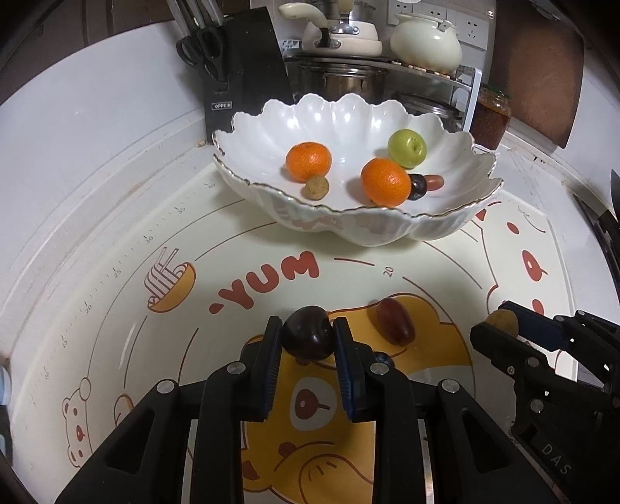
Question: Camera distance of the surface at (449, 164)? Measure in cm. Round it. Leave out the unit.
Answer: 23

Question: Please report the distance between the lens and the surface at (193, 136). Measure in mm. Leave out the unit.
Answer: 333

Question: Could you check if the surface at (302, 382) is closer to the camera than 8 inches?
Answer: yes

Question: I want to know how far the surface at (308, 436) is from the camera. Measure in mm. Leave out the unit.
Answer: 109

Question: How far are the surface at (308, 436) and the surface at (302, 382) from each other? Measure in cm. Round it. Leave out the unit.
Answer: 3

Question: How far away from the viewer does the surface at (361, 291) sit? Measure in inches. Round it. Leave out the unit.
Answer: 7

